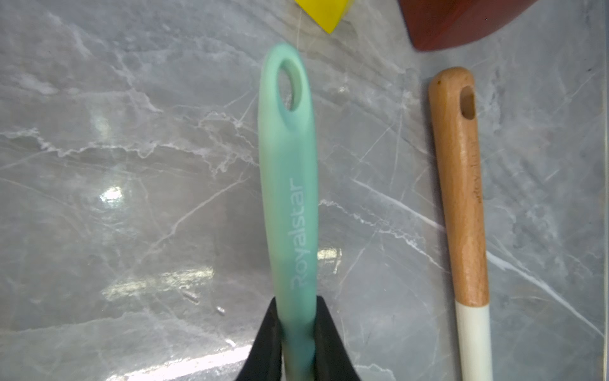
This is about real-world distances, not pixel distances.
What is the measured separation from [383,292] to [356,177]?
0.068 m

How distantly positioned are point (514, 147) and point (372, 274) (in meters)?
0.123

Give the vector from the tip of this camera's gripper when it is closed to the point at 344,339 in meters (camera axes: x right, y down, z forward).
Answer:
(0.027, 0.035, 0.032)

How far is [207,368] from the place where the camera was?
0.377 feet

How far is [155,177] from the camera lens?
0.106 meters

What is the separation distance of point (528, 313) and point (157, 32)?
28.0cm

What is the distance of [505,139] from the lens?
0.457 ft

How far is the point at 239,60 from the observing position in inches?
4.34

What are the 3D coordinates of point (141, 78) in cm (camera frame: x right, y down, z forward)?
(-7.6, -4.9, 10.3)

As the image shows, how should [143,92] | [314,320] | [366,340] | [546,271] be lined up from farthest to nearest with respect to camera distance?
1. [546,271]
2. [366,340]
3. [143,92]
4. [314,320]

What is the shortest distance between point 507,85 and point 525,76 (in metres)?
0.015

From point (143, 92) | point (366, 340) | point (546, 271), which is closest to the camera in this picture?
point (143, 92)

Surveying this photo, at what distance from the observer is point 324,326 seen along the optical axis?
0.247 ft

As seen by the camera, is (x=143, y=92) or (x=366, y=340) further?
(x=366, y=340)

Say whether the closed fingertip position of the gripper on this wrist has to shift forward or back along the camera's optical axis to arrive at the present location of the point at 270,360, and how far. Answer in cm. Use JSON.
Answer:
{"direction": "back", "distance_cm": 3.4}

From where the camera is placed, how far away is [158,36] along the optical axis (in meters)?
0.103

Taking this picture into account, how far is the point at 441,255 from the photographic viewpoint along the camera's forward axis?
0.444 ft

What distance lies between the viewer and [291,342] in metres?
0.071

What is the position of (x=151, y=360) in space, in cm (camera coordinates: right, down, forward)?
(-7.5, 8.4, 11.0)

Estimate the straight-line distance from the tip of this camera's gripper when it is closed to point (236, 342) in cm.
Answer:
5.0

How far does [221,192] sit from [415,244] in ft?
0.391

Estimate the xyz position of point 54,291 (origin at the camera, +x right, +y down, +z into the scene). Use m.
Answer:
(-0.116, 0.047, 0.102)

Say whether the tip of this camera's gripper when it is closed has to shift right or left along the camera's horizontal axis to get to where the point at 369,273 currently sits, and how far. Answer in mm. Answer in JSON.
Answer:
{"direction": "right", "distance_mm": 42}

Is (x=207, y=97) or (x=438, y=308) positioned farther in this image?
(x=438, y=308)

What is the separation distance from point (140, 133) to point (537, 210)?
0.816ft

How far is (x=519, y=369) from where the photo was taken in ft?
0.493
